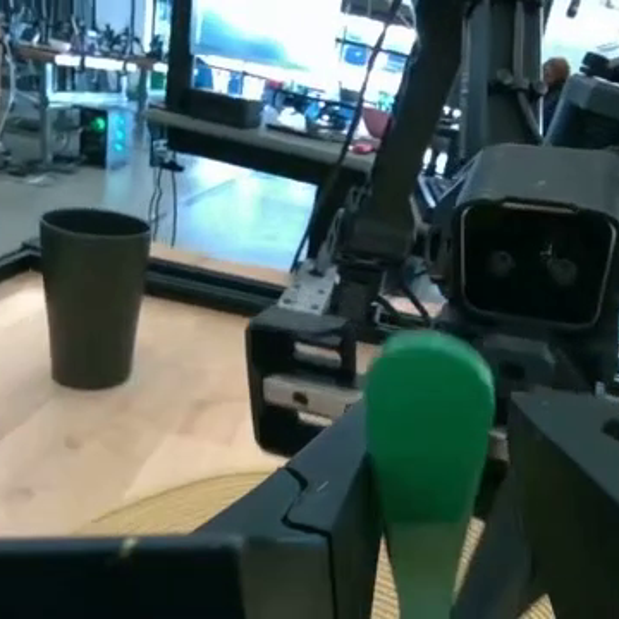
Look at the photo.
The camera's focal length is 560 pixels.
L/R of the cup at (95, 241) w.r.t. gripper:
Left
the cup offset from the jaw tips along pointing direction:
28.9cm
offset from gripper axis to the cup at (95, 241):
22.1cm to the left, 2.9cm down
